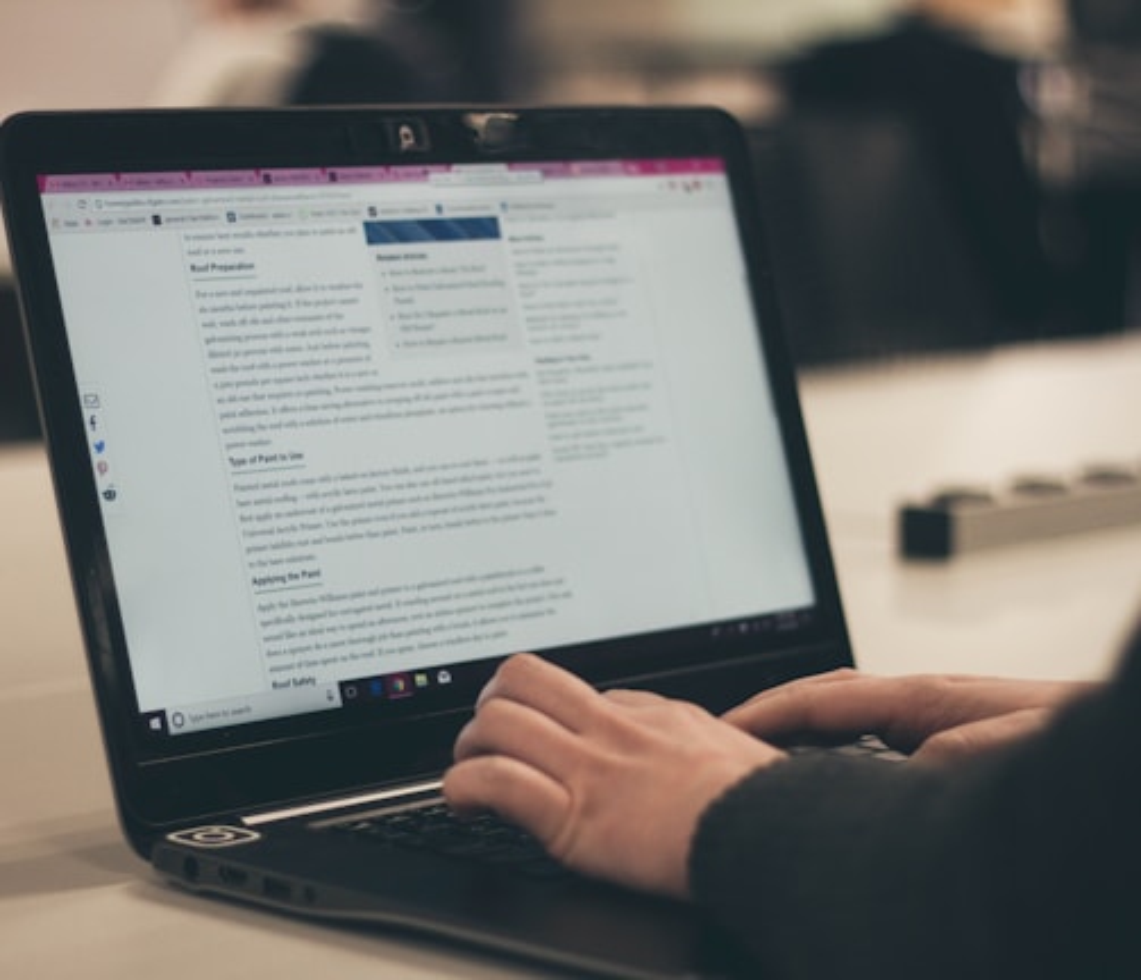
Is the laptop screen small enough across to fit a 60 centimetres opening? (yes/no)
yes
